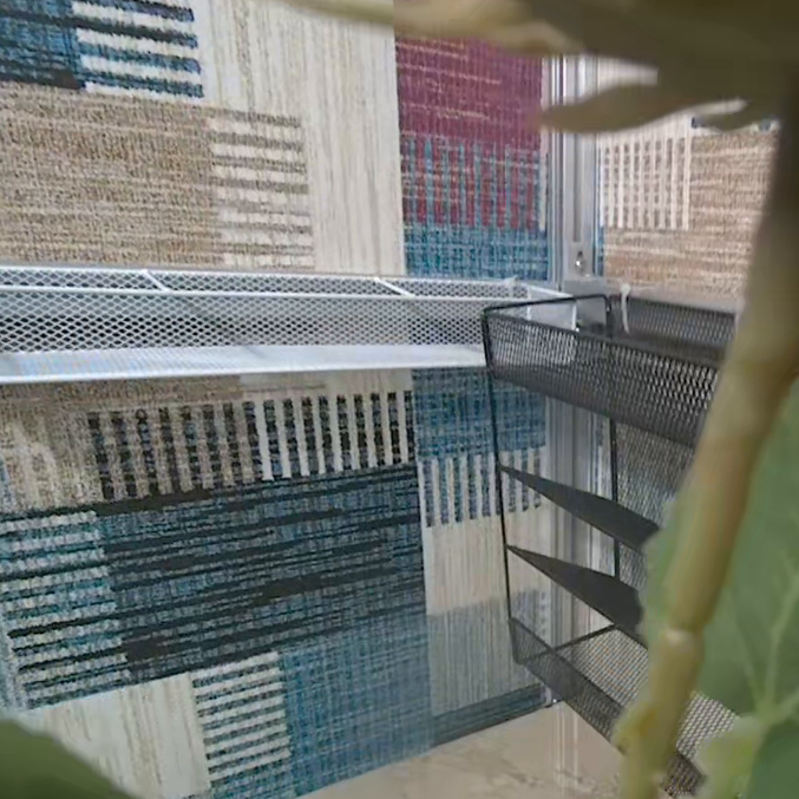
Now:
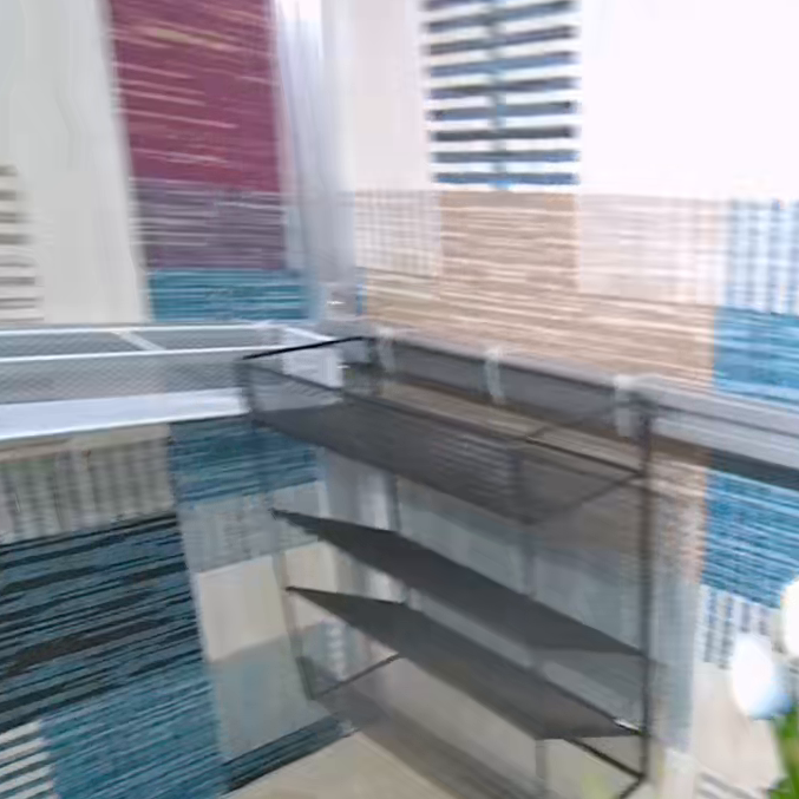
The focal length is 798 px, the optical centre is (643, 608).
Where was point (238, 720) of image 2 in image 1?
[449, 676]
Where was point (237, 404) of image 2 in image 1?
[477, 358]
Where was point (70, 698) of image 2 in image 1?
[305, 633]
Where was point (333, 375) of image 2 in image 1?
[572, 329]
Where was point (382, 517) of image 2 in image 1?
[602, 485]
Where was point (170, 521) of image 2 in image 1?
[407, 473]
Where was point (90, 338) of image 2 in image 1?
[354, 283]
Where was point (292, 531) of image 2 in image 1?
[516, 493]
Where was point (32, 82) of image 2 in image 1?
[325, 36]
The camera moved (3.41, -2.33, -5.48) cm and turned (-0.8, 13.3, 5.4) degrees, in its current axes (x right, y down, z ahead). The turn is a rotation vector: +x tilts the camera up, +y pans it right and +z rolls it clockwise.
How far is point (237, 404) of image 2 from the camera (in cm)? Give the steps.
Same point in image 1: (477, 358)
Lens distortion: small, but non-square pixels can throw off triangulation
Estimated depth ≈ 65.4 cm
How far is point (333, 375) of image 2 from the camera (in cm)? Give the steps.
Same point in image 1: (572, 329)
Lens distortion: small, but non-square pixels can throw off triangulation
Estimated depth ≈ 69.5 cm
